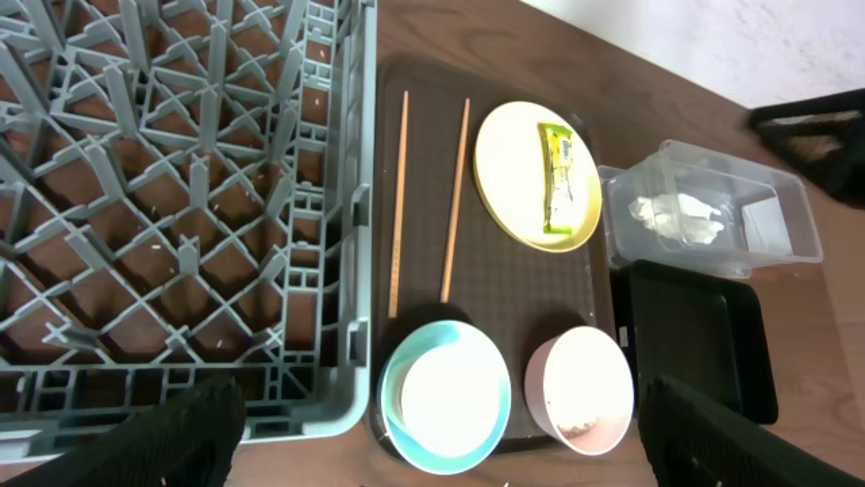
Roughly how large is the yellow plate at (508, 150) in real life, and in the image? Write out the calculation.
True span: about 18.6 cm
Edge pixels: (501, 106), (572, 250)
Span in the image = sqrt((572 - 501)^2 + (250 - 106)^2) = 161 px
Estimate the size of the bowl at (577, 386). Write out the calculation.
True span: about 12.0 cm
Edge pixels: (554, 338), (610, 450)
Span in the image = sqrt((610 - 554)^2 + (450 - 338)^2) = 125 px
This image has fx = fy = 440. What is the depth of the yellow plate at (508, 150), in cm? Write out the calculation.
Depth = focal length * true span / span in the image = 440 * 18.6 / 161 = 50.8 cm
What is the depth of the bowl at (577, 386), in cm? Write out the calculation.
Depth = focal length * true span / span in the image = 440 * 12.0 / 125 = 42.2 cm
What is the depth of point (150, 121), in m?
0.34
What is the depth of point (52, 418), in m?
0.26
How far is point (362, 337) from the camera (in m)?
0.29
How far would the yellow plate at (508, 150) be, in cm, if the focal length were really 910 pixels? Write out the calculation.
Depth = focal length * true span / span in the image = 910 * 18.6 / 161 = 105.1 cm
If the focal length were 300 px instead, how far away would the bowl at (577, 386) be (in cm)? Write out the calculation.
Depth = focal length * true span / span in the image = 300 * 12.0 / 125 = 28.8 cm
